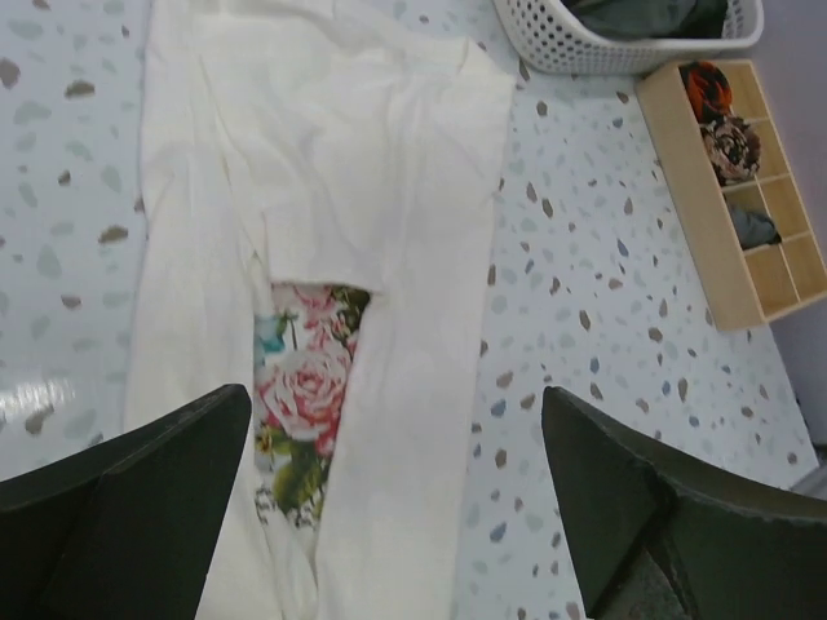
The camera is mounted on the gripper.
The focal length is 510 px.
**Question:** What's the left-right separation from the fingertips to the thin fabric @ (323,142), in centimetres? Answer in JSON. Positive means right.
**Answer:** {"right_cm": -7.1}

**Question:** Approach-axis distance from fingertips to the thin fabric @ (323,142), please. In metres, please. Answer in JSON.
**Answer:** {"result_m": 0.303}

